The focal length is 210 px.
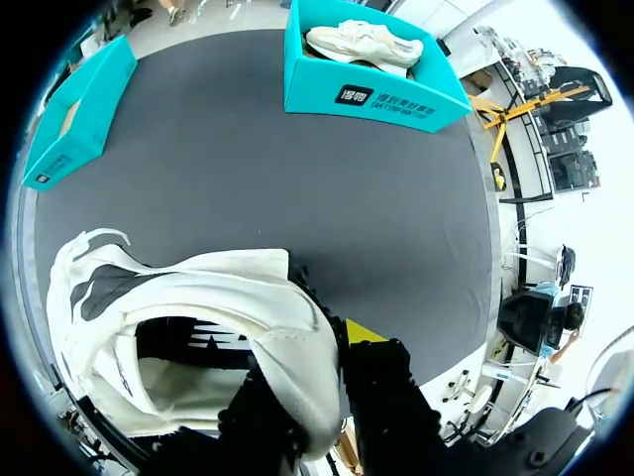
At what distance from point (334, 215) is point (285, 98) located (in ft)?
0.772

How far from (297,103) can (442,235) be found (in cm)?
40.9

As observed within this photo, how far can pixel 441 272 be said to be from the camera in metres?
0.433

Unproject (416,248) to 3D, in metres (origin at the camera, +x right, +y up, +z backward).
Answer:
(0.178, -0.009, -0.408)

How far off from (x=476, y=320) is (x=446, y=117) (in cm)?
57.0

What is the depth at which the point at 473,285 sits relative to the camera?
0.477 meters

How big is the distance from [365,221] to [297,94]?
0.255 metres

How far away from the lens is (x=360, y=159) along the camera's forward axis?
1.209ft

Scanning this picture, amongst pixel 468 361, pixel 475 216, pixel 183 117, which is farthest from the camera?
pixel 468 361

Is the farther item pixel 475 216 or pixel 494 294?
pixel 494 294

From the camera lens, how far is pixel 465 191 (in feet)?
1.521

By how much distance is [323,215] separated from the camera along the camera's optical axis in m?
0.348

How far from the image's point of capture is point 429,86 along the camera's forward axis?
1.255 feet

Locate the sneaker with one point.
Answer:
(198,297)

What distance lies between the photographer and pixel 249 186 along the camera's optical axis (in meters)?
0.310

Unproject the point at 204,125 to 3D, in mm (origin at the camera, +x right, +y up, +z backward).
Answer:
(-228, 214, -280)

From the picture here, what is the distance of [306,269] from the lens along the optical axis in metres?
0.339

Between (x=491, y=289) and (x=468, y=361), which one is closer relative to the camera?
(x=491, y=289)
